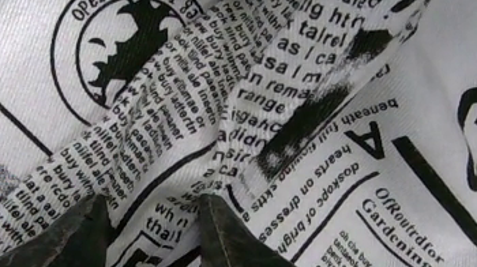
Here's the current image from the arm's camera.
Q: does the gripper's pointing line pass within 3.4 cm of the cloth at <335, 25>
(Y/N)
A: N.
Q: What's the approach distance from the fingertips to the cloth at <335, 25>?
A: Around 0.023 m.
